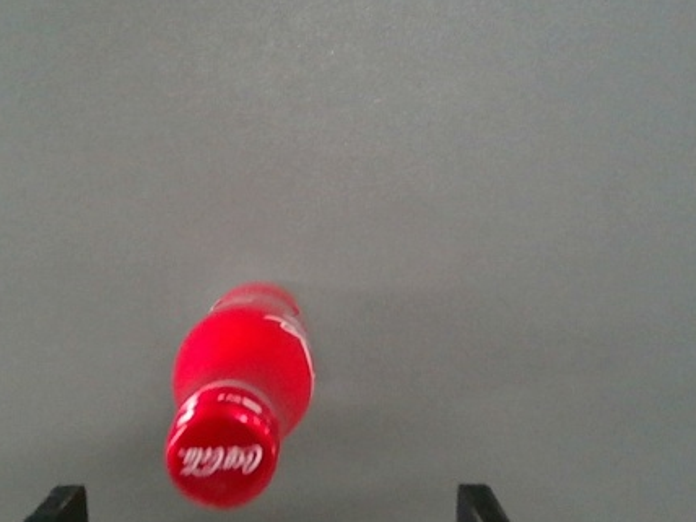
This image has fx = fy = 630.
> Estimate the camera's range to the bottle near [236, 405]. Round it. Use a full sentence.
The estimated depth of the bottle near [236, 405] from the camera is 0.15m.
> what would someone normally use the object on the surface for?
holding a drink
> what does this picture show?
a red coca-cola bottle on a plain grey surface, with the dark tips of a gripper poking in at the bottom edge.
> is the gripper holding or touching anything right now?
no, the gripper looks open and isn't holding anything.
